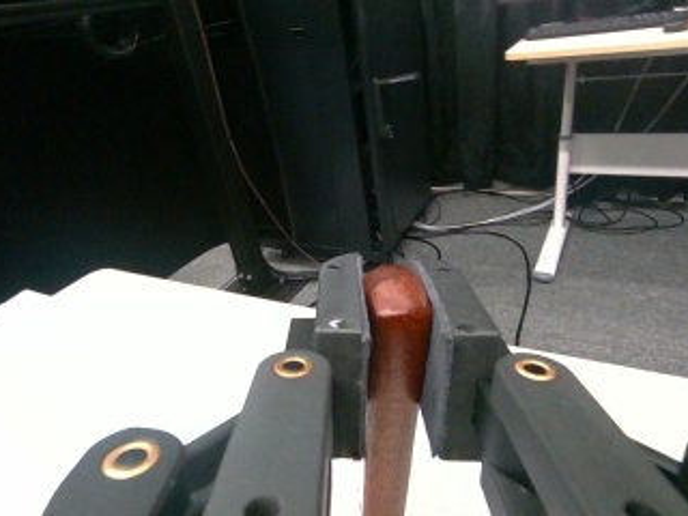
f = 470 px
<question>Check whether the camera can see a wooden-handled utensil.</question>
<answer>Yes.</answer>
